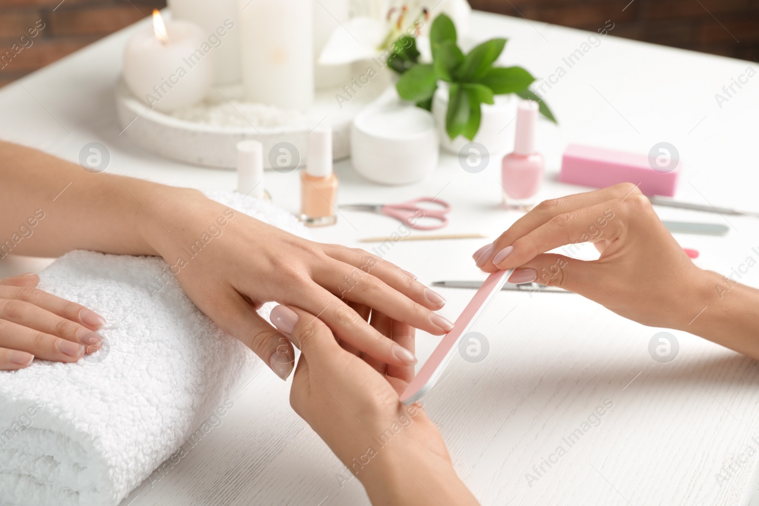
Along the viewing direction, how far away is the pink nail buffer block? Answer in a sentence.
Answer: The distance from the camera to the pink nail buffer block comes out to 92.7 centimeters.
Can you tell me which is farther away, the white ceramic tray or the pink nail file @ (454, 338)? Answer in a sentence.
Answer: Of the pair the white ceramic tray and the pink nail file @ (454, 338), the one farther out is the white ceramic tray.
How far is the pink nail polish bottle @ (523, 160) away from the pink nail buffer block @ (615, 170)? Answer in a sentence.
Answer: The pink nail polish bottle @ (523, 160) and the pink nail buffer block @ (615, 170) sit about 8.3 centimeters from each other.
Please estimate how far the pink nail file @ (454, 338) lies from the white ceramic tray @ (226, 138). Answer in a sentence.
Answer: The distance separating the pink nail file @ (454, 338) and the white ceramic tray @ (226, 138) is roughly 34.5 centimeters.
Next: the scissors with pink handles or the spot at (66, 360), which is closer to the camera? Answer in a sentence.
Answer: Of the scissors with pink handles and the spot at (66, 360), the camera is closer to the spot at (66, 360).
